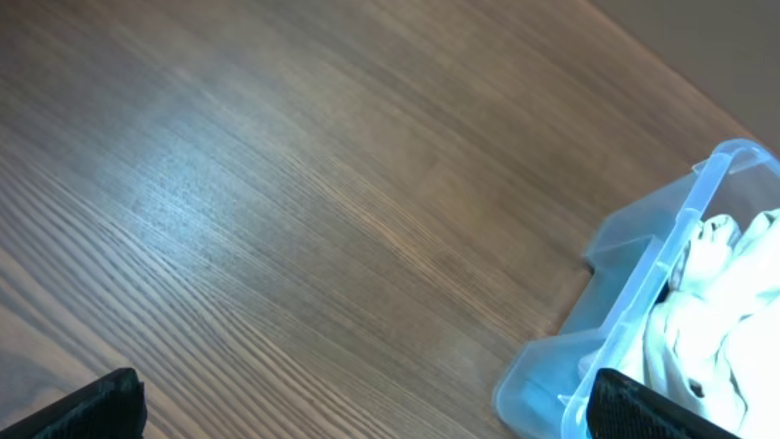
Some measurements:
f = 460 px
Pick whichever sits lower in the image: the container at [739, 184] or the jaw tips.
The jaw tips.
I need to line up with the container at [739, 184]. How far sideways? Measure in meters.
0.287 m right.
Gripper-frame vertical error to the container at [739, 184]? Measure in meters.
0.052 m down.
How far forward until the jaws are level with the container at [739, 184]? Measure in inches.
10.3 in.
